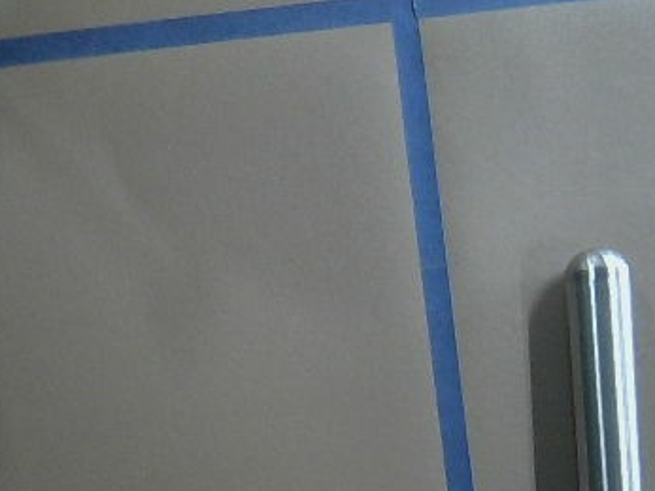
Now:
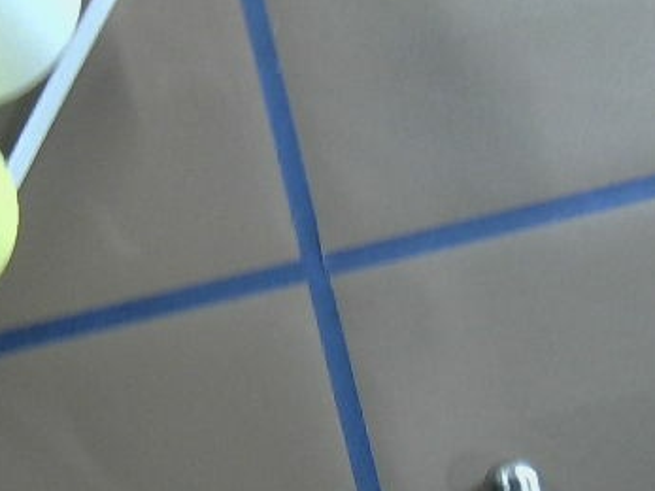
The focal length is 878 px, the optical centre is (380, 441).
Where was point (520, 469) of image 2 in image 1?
[609, 257]
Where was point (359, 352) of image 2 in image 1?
[442, 109]
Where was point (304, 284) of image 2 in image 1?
[388, 22]
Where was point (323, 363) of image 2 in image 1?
[400, 117]
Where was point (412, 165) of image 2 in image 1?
out of view
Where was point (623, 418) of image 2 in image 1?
out of view
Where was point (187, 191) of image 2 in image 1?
out of view
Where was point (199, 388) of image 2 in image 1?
[257, 128]
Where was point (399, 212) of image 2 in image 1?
out of view
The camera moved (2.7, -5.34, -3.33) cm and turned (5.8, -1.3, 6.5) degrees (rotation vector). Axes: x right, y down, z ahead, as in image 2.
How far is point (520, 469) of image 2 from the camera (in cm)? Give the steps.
Same point in image 1: (609, 257)
Lens distortion: small
Corrected for the turn = (609, 257) rotated by (-5.8, 1.3, -6.5) degrees = (609, 322)
Shift in y = 322 - 469 = -147 px
Pixels from centre = 322 - 441 = -119 px
Depth = (focal length × move down - pixels from centre × move ahead) / shift = (878 × (-5.34) - (-119) × (-3.33)) / (-147) = (-4688.52 - 396.27) / (-147) = -5084.79 / (-147) = 34.6 cm
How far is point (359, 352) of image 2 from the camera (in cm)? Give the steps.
Same point in image 1: (442, 109)
Lens distortion: small
Corrected for the turn = (442, 109) rotated by (-5.8, 1.3, -6.5) degrees = (428, 201)
Shift in y = 201 - 352 = -151 px
Pixels from centre = 201 - 441 = -240 px
Depth = (focal length × move down - pixels from centre × move ahead) / shift = (878 × (-5.34) - (-240) × (-3.33)) / (-151) = (-4688.52 - 799.2) / (-151) = -5487.72 / (-151) = 36.3 cm
